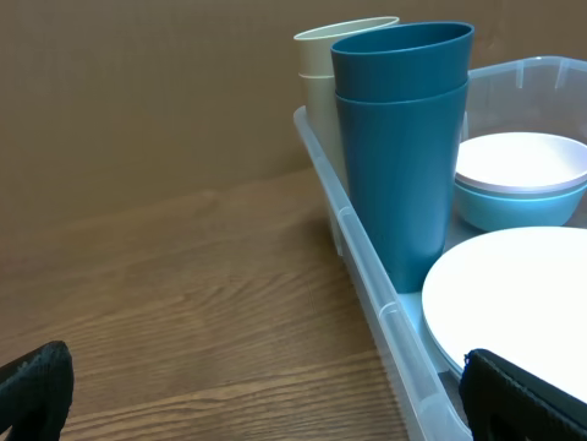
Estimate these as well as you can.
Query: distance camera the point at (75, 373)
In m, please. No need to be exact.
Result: About 0.33 m
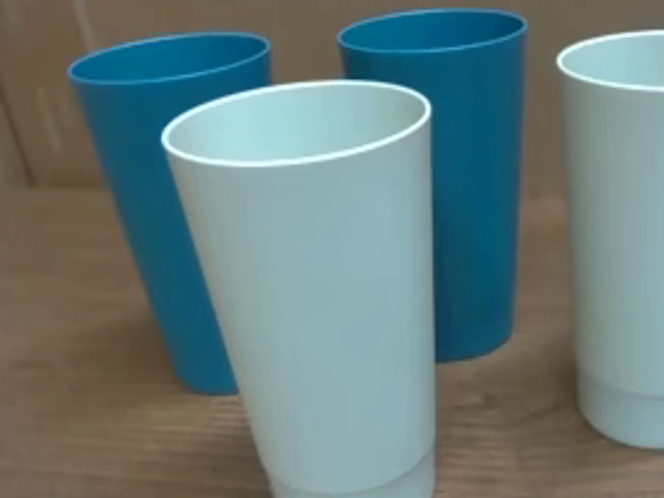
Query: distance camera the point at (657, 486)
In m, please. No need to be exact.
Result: About 0.32 m
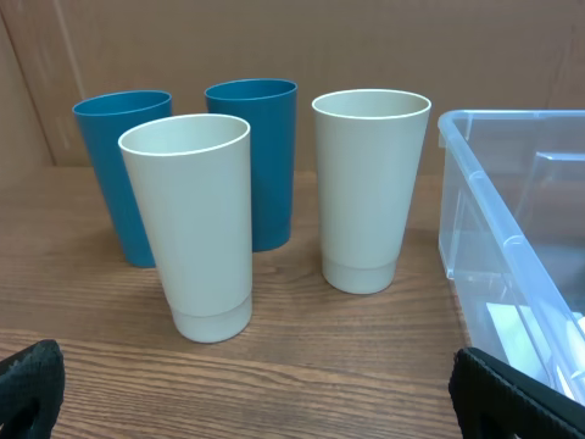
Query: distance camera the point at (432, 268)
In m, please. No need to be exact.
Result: About 0.40 m
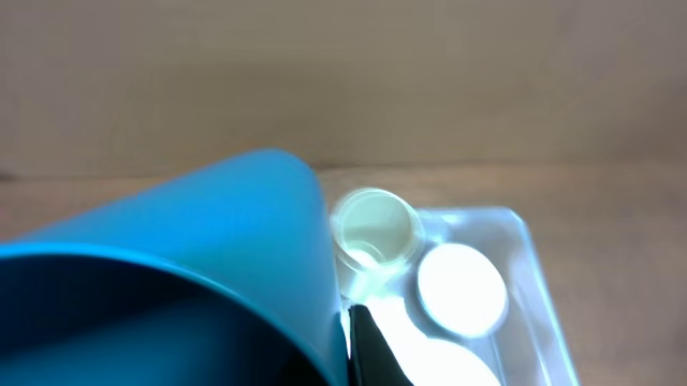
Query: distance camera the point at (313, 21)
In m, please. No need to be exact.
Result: About 0.39 m
